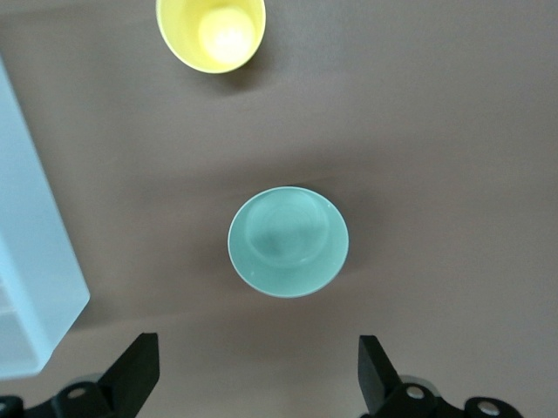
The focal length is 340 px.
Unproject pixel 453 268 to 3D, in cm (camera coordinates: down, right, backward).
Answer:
(6.6, 20.4, -39.9)

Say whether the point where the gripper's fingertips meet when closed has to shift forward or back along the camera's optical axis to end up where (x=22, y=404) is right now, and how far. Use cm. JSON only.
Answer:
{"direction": "back", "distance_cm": 6.4}

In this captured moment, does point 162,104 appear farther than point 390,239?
No

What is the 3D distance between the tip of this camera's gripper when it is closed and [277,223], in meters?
0.22

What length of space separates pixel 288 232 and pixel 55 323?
24.8cm

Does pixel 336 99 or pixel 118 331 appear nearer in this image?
pixel 336 99

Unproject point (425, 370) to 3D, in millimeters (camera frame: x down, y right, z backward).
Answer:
(212, 192, -449)

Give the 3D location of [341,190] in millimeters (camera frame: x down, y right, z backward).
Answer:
(-24, 64, -365)

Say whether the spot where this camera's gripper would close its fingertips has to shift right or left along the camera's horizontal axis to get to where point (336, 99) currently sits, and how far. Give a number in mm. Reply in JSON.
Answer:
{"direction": "right", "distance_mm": 65}

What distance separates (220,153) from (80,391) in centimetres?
27.2

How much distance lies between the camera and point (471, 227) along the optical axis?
38.2 cm

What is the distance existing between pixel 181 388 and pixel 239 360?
0.09m

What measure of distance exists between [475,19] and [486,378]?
1.449 ft

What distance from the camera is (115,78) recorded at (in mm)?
323

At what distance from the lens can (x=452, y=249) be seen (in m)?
0.39

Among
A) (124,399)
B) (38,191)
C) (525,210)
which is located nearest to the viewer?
(124,399)

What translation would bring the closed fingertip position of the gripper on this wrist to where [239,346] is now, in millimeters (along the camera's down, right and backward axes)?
(108, -44, -265)

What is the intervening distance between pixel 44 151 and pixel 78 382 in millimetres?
319

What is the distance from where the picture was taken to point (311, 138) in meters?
0.35

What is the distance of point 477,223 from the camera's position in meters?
0.38

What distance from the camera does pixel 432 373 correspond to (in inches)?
17.73

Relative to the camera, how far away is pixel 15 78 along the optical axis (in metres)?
0.32

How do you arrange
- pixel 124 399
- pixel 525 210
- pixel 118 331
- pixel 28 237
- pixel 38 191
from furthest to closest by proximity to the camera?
pixel 118 331 → pixel 525 210 → pixel 38 191 → pixel 28 237 → pixel 124 399

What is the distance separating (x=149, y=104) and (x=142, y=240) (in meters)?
0.15

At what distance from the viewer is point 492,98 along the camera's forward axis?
0.34 m

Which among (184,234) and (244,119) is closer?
(244,119)

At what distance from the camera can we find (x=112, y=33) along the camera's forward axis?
0.31m
